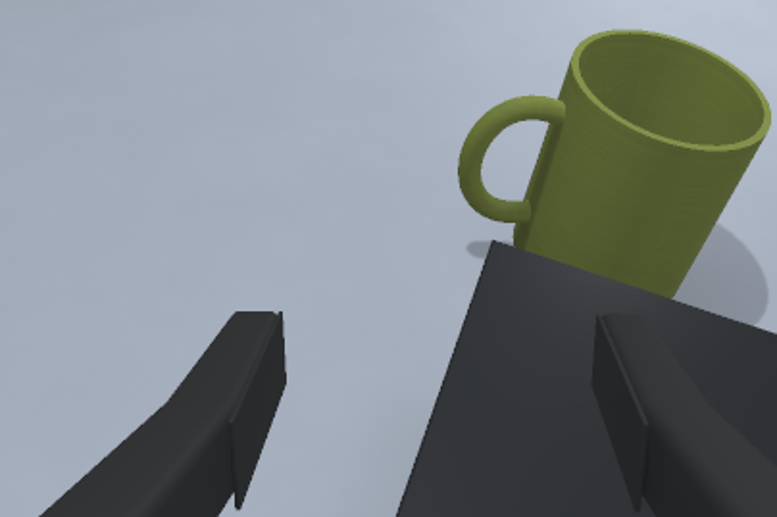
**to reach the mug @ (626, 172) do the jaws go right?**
Yes.

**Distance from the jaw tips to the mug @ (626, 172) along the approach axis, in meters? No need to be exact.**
The approach depth from the fingertips to the mug @ (626, 172) is about 0.18 meters.

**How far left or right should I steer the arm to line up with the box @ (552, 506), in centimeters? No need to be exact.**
The lateral shift required before the jaws line up with the box @ (552, 506) is 3 centimeters to the right.

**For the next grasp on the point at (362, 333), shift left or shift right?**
In the photo, the point at (362, 333) is found to the left of the gripper.

